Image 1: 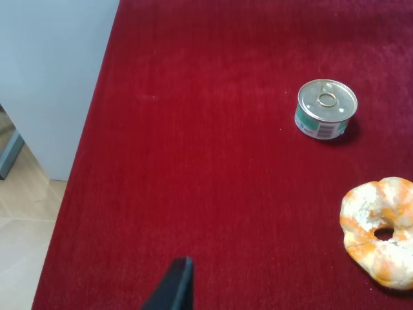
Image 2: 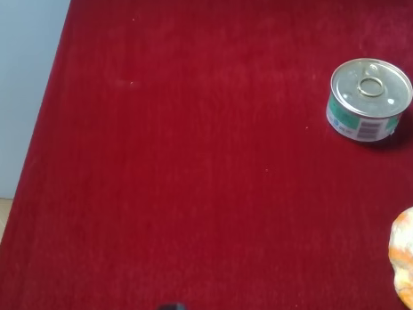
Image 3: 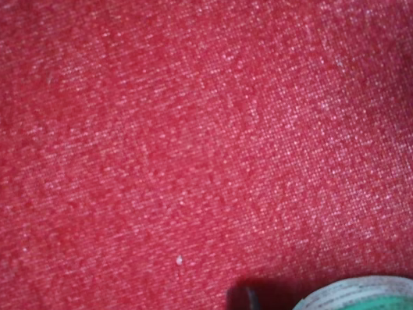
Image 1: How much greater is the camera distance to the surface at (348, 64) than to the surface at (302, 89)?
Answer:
Roughly 7.7 cm.
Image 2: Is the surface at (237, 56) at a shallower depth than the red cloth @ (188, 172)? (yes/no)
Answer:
No.
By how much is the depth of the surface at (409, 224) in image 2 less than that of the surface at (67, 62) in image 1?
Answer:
50.3 cm.
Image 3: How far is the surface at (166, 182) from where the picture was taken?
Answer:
Roughly 11.5 cm.
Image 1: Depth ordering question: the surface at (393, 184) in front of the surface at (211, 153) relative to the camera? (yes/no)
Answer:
Yes.
